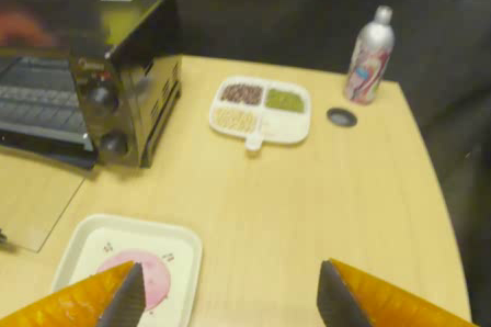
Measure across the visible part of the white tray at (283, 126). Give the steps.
True size ~ 16.3 cm
Opposite edges: (210, 106), (309, 124)
Apparent size = sqrt((309 - 210)**2 + (124 - 106)**2) = 101 px
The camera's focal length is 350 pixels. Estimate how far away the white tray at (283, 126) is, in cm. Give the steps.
Depth = focal length * true size / apparent size = 350 * 16.3 / 101 = 56.5 cm
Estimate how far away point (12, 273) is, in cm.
32.8
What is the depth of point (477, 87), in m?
0.719
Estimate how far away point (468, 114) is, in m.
0.777
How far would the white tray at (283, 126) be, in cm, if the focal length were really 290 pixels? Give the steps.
Depth = focal length * true size / apparent size = 290 * 16.3 / 101 = 46.8 cm
